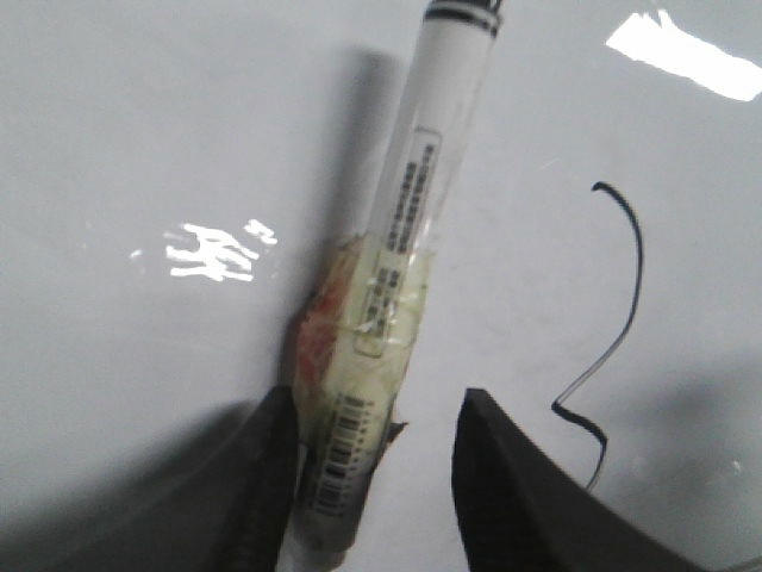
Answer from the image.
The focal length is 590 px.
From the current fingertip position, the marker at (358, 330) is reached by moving 0.4 centimetres left, 2.2 centimetres up and 0.0 centimetres back.
